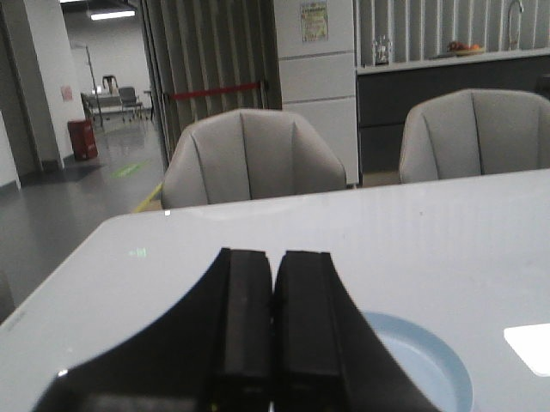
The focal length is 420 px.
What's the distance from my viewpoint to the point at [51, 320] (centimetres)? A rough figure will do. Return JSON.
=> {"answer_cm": 53}
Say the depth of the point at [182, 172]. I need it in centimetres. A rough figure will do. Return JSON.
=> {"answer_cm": 109}
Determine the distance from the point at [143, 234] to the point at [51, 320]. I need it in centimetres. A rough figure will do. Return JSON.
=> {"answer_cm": 28}
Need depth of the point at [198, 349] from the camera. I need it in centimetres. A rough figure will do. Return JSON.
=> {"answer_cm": 7}
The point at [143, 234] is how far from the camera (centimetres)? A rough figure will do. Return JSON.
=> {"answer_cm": 80}
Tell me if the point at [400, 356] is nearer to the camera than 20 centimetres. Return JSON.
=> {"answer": false}
